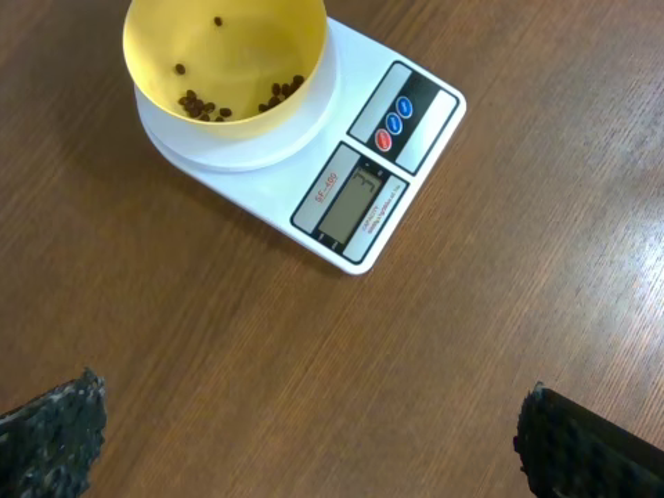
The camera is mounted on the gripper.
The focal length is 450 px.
> How far from the tips of my gripper is the scale at (388, 165)? Give it in millimetres. Leave out the unit.
237
